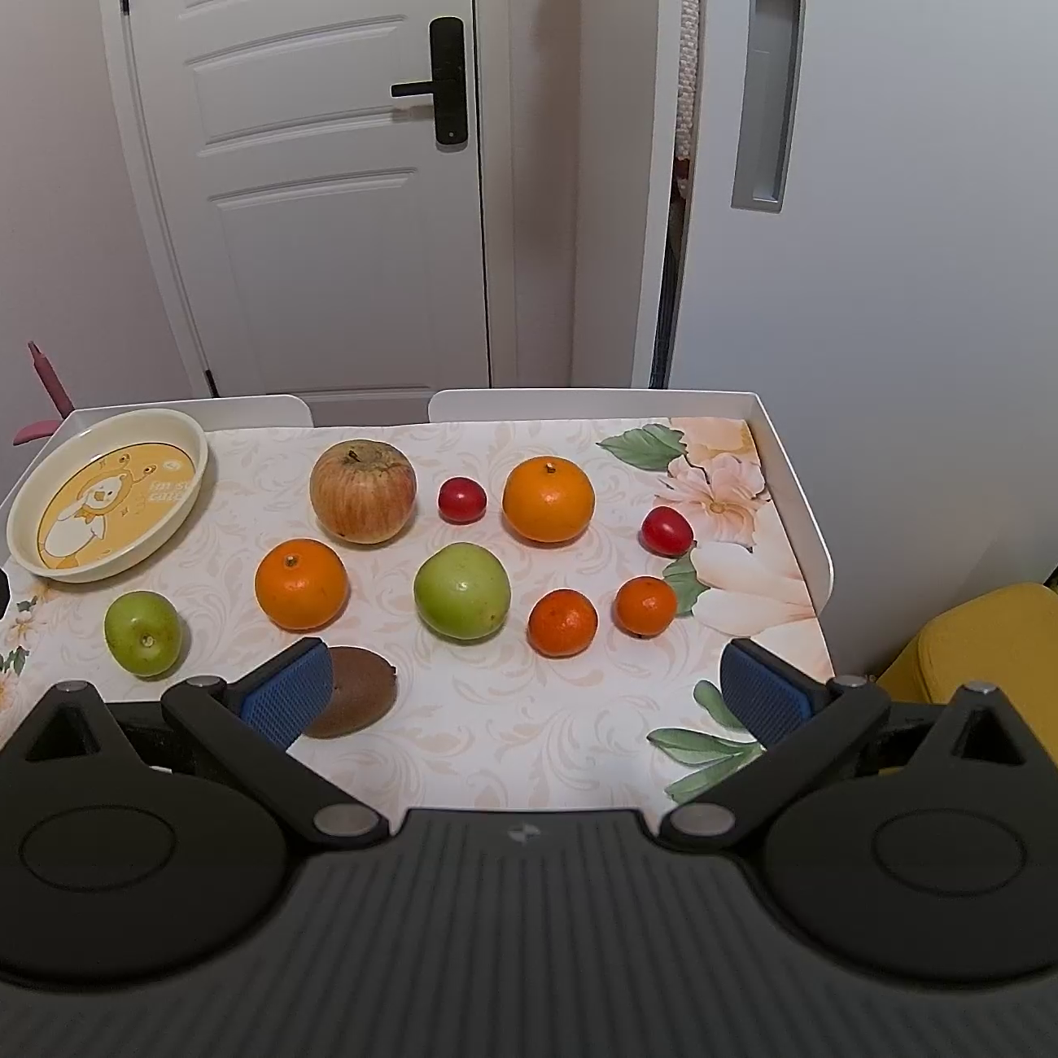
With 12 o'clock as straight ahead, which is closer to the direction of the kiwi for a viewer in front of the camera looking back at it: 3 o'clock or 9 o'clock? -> 3 o'clock
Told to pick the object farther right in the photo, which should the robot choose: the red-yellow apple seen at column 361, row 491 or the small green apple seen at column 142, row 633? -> the red-yellow apple
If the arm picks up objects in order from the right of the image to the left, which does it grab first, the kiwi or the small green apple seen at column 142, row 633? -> the kiwi
